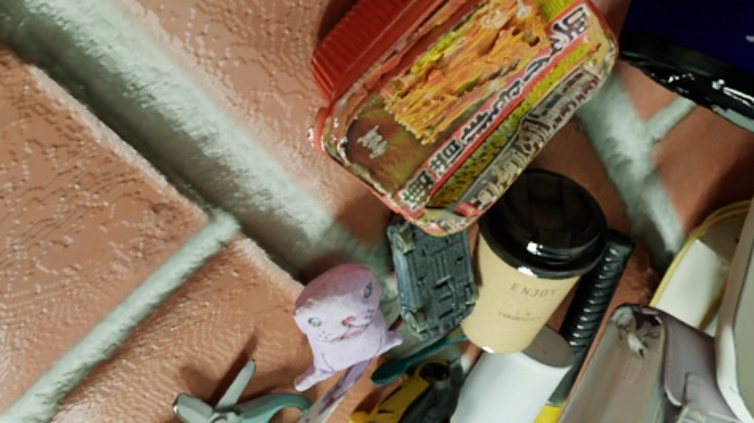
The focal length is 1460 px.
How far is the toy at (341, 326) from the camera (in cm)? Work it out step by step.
Opposite edges: (294, 384), (400, 337)
True size across the line of sight: about 7.7 cm
Size in pixels = sqrt((400 - 294)^2 + (384 - 337)^2) = 116 px
Distance = focal length * true size / size in pixels = 1460 * 7.7 / 116 = 96.9 cm
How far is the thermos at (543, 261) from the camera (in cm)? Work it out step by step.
Opposite edges: (580, 184), (464, 335)
True size across the line of sight: about 13.5 cm
Size in pixels = sqrt((580 - 464)^2 + (335 - 184)^2) = 190 px
Distance = focal length * true size / size in pixels = 1460 * 13.5 / 190 = 103.7 cm
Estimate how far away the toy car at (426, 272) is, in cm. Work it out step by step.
Opposite edges: (399, 217), (418, 345)
True size across the line of sight: about 8.8 cm
Size in pixels = sqrt((418 - 399)^2 + (345 - 217)^2) = 129 px
Distance = focal length * true size / size in pixels = 1460 * 8.8 / 129 = 99.6 cm
